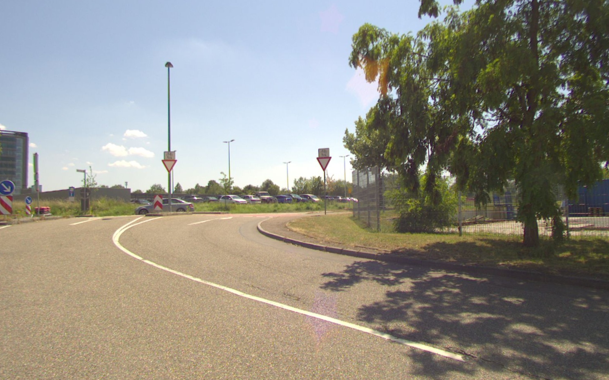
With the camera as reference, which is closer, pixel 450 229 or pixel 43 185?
pixel 450 229

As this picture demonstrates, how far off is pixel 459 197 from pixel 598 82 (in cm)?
423

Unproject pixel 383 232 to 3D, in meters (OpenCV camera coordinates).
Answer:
(2.49, 1.30, 12.98)

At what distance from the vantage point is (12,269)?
7.54 m

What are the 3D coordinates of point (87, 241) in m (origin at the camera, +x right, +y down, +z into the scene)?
(-6.14, 1.40, 11.47)

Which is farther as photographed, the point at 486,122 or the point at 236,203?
the point at 236,203

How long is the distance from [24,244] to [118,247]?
2.97 metres

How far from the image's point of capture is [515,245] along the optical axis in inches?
337

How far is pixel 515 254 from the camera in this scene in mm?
7798

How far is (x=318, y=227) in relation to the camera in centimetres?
1401

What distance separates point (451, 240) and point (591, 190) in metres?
3.39

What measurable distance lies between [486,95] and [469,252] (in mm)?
2948

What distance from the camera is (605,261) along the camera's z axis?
6.92 m

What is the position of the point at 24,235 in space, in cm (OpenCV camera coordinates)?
(-899, 142, 1299)

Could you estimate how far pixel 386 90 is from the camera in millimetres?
9442

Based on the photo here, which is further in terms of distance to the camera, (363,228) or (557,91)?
(363,228)

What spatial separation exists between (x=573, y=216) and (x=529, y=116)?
3038 cm

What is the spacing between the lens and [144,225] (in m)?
16.1

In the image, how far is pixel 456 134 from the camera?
8.07 m

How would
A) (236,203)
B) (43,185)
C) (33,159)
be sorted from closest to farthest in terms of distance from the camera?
(43,185) < (33,159) < (236,203)

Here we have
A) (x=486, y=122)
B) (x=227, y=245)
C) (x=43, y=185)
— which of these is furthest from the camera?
(x=43, y=185)

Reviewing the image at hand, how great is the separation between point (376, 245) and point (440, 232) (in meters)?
2.95

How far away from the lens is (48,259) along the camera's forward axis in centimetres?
857
